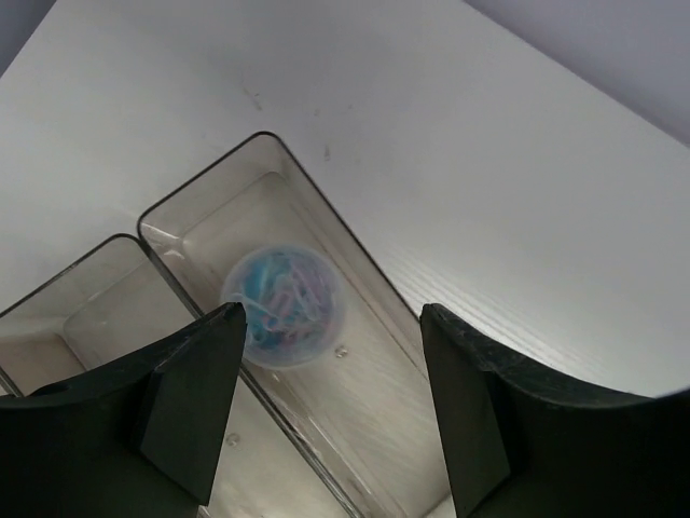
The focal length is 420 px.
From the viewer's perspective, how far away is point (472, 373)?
0.089m

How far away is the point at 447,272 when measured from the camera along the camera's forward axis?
0.848 ft

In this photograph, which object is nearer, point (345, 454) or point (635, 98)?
point (345, 454)

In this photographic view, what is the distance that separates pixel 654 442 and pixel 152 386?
0.259 feet

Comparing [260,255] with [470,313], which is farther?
[470,313]

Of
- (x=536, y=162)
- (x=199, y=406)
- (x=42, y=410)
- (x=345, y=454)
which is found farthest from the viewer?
(x=536, y=162)

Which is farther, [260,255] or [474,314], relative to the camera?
[474,314]

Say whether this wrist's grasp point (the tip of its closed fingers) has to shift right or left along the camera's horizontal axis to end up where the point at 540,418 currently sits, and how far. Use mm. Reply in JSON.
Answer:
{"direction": "right", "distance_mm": 33}

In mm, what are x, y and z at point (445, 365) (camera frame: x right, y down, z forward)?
(26, 27, 112)

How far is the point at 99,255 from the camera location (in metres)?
0.189

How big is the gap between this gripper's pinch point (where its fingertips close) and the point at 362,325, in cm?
10.4

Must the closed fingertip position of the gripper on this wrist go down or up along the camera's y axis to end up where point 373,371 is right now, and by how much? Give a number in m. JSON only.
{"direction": "down", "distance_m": 0.047}

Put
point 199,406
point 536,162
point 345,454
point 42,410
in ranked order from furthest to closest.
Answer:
point 536,162
point 345,454
point 199,406
point 42,410

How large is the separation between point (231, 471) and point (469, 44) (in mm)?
297

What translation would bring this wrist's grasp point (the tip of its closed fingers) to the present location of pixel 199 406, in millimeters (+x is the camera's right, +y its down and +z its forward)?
(-31, 19, -44)

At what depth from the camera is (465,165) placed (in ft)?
0.865

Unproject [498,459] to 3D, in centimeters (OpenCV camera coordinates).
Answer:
(2.7, 3.4, 7.4)

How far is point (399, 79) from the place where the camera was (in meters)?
0.262

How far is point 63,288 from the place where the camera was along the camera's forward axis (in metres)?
0.193

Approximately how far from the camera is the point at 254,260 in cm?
19.8

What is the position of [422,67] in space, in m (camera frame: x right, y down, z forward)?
(0.047, -0.124, 0.264)

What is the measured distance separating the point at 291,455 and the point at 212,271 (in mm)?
115

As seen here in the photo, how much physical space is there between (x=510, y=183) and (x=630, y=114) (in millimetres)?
98

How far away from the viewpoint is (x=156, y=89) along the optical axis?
247 millimetres

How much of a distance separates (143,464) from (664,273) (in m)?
0.316

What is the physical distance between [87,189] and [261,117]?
10.8 centimetres

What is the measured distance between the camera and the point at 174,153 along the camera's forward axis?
24.6 cm
